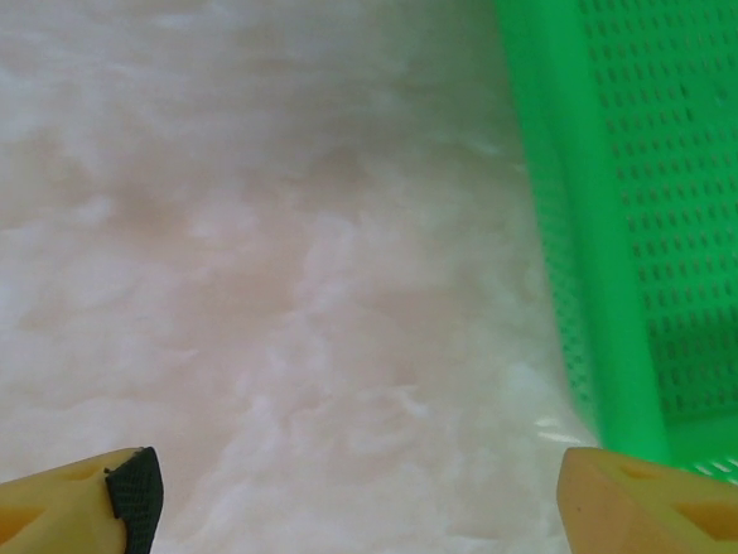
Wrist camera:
depth of the spot at pixel (698, 278)
Roughly is fine. Reply in plain English.
=> Looks like 226 mm.
Is the separation between the spot at pixel (549, 254) and the camera under 90 mm? True or false?
=> false
Can you tell how far the spot at pixel (294, 414) is from the camera? Roughly is fine. Reply in plain English.
=> That's 209 mm.
depth of the spot at pixel (67, 403)
Roughly is fine. Reply in plain English.
=> Around 202 mm.
Say the depth of the spot at pixel (345, 270). Roughly is fine. Reply in plain English.
=> Somewhere near 218 mm.
Depth estimate for the spot at pixel (522, 264), please. Roughly is fine. Reply in plain English.
=> Close to 225 mm.
How long would a straight line from the spot at pixel (100, 66) to the spot at pixel (549, 254) be? Roughly is fine. Reply in plain English.
=> It's about 216 mm.
How far is the spot at pixel (100, 66) from where the picture was taken? Roughly is fine. Reply in plain English.
=> Somewhere near 221 mm.
